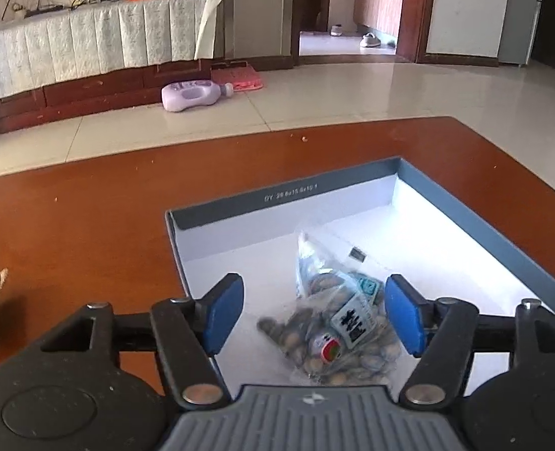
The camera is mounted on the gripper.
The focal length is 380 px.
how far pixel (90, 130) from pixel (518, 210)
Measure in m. 1.655 m.
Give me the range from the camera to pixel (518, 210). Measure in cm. 30.8 cm.
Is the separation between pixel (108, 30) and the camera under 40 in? No.
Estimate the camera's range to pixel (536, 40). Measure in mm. 3175 mm.
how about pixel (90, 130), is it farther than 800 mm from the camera Yes.
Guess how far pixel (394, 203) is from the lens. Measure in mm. 312 mm.
